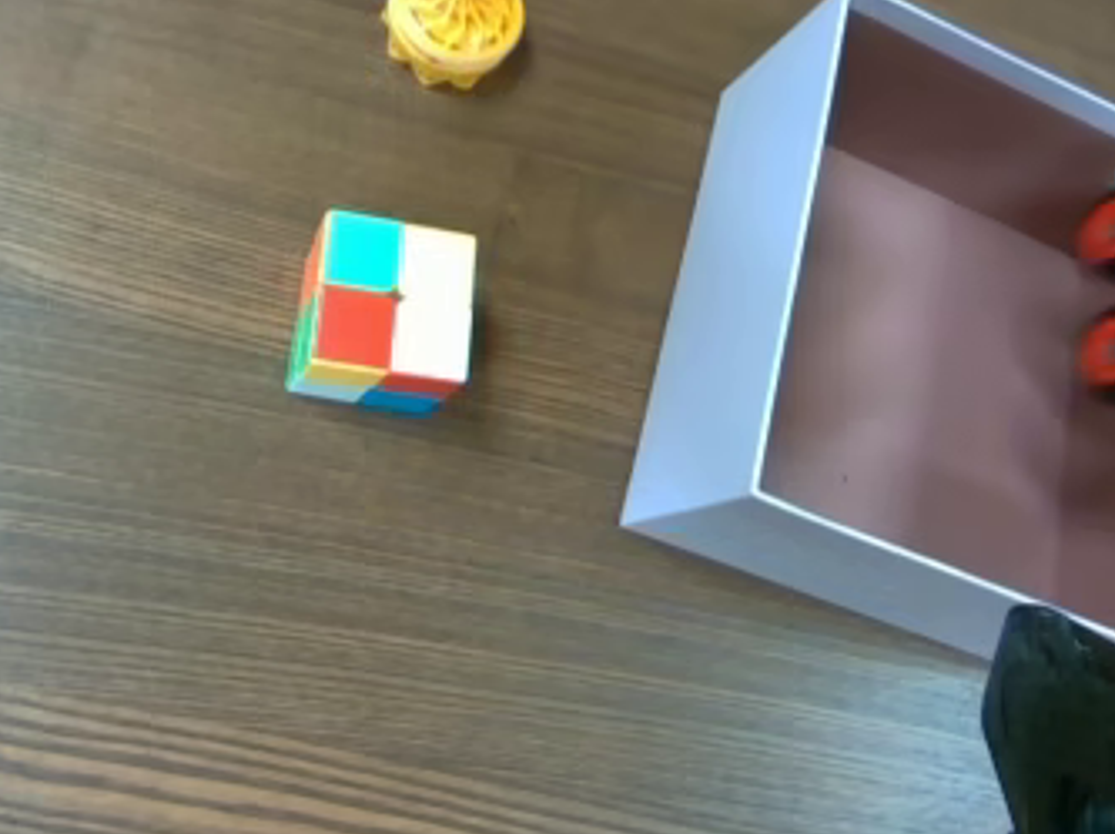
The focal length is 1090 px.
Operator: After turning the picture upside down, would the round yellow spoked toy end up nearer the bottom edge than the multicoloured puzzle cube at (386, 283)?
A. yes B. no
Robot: A. yes
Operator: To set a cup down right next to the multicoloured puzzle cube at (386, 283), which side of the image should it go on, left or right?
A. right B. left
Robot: B. left
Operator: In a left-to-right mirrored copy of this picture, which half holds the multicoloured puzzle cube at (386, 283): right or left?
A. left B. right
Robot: B. right
